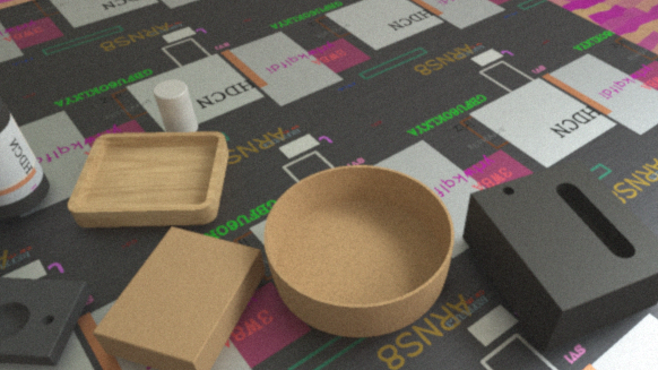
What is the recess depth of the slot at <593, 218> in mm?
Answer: Approximately 15 mm.
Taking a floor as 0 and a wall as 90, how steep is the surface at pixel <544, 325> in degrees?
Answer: Approximately 90 deg.
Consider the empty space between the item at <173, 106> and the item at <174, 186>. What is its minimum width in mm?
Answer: Approximately 13 mm.
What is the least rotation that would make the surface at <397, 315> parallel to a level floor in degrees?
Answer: Approximately 87 deg.
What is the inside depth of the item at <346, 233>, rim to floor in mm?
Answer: Approximately 38 mm.
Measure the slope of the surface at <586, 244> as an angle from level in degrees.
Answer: Approximately 0 deg.
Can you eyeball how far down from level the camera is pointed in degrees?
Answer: Approximately 43 deg.
